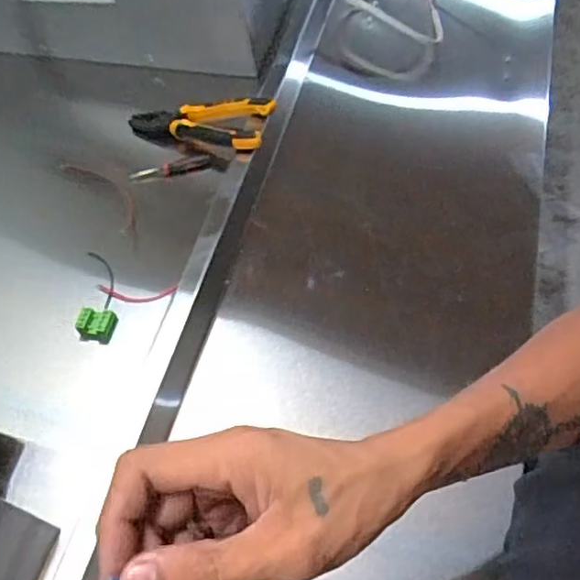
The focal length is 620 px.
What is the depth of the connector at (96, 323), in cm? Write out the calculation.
Endpoints: (74, 323), (117, 323)
Physical size ≈ 3.7 cm
Apparent size = 117 − 74 = 43 px
Distance = focal length × physical size ÷ apparent size = 620 × 3.7 ÷ 43 = 53.3 cm
